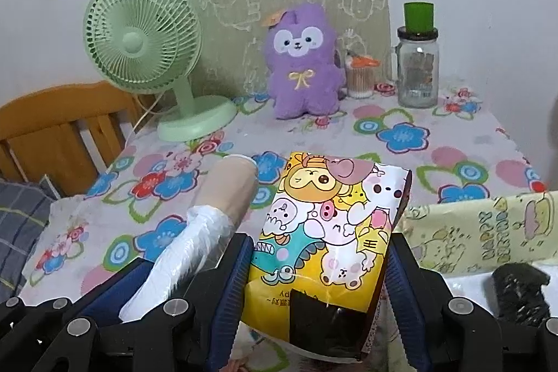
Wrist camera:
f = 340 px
How wide is the cartoon-print pack, so I know how far to open the claw in inches? Reply in plain English.
Answer:
For the cartoon-print pack, the width is 1.8 in.
